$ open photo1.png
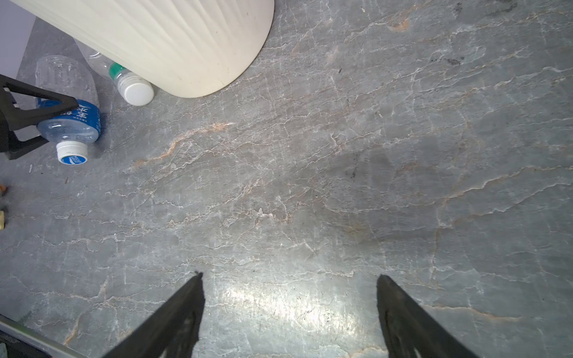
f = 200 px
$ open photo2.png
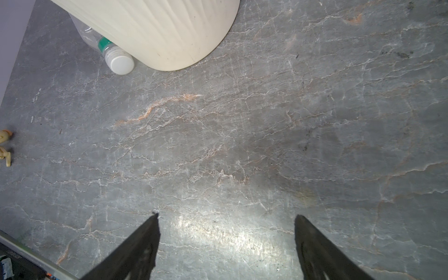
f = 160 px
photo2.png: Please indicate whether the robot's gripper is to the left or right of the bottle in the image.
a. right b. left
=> a. right
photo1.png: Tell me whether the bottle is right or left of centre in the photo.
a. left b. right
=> a. left
